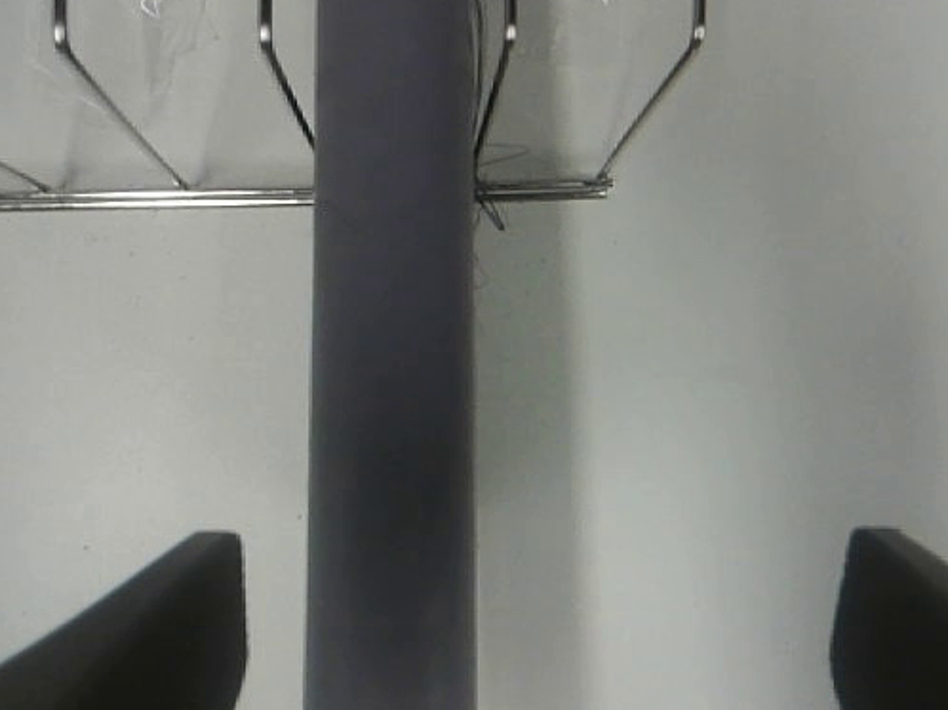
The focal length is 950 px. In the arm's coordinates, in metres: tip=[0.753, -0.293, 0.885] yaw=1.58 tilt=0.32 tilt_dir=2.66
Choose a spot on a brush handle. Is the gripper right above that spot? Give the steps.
Brush handle: pixel (391, 423)
Where the gripper would land: (449, 418)
Offset right in the image ~ -0.018 m
Offset up in the image ~ 0.016 m
Image right, in the arm's axes = (cos(yaw), sin(yaw)) = (cos(1.58), sin(1.58)) = (-0.009, 1.000)
Image up, in the arm's axes = (-sin(yaw), cos(yaw)) = (-1.000, -0.009)
Move = offset right * image right + offset up * image up = -0.018 * (-0.009, 1.000) + 0.016 * (-1.000, -0.009) = (-0.016, -0.018) m
New position = tip + move = (0.753, -0.293) + (-0.016, -0.018) = (0.737, -0.311) m
Distance to move = sqrt((-0.016)**2 + (-0.018)**2) = 0.024 m
Lined up (within 0.02 m)? 0.024 >= 0.02, so no
